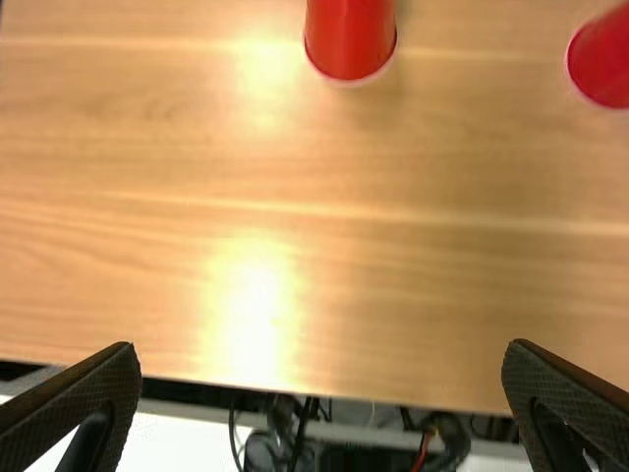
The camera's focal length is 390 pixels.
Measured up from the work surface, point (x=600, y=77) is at 1 in.
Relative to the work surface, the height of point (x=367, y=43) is 2 in.
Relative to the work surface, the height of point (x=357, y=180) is 0 in.
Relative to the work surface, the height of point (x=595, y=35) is 1 in.
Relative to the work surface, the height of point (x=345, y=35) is 3 in.
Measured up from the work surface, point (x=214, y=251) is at 0 in.
